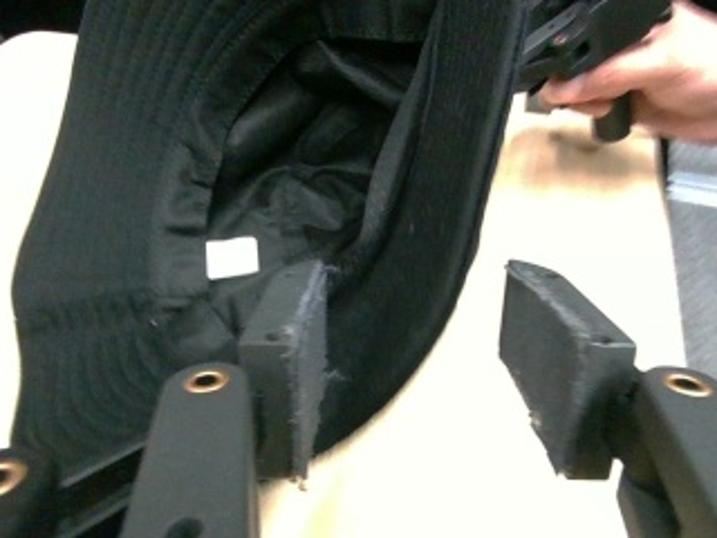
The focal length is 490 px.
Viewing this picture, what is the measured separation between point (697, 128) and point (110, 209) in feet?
1.131

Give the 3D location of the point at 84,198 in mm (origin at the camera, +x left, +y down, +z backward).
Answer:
(147, -38, -264)

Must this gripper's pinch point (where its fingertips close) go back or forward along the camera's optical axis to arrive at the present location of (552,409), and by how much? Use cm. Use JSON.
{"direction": "back", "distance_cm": 3.3}

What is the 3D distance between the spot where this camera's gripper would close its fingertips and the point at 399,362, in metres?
0.116

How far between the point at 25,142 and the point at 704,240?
132.4 cm

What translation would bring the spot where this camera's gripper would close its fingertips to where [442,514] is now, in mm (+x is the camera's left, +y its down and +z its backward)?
(-22, 95, -87)

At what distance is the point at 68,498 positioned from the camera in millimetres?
61

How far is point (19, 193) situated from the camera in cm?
33.8

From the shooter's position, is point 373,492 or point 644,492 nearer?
point 644,492

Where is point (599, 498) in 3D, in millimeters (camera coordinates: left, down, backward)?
(-102, 97, -201)

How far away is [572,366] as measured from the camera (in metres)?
0.073

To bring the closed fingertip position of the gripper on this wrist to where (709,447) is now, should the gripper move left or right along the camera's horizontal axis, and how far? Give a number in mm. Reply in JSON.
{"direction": "right", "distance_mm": 27}

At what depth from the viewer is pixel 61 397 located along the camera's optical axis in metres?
0.239

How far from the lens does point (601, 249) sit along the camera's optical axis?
11.17 inches

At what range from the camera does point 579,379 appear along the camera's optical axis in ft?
0.235

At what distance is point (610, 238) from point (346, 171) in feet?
0.556

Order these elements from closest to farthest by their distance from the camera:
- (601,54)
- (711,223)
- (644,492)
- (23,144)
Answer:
1. (644,492)
2. (601,54)
3. (23,144)
4. (711,223)

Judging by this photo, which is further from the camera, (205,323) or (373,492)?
(205,323)

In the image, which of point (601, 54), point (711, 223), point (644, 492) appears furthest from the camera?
point (711, 223)

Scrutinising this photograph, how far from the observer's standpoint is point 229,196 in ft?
1.013

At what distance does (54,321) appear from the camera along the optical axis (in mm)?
257

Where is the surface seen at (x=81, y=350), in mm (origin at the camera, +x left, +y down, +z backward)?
(142, 42, -253)

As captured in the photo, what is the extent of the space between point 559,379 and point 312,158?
0.270 m

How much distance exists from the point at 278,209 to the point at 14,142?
232mm

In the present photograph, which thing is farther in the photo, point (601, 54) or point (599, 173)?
point (599, 173)

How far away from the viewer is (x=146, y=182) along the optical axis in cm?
28.2

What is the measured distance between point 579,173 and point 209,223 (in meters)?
0.245
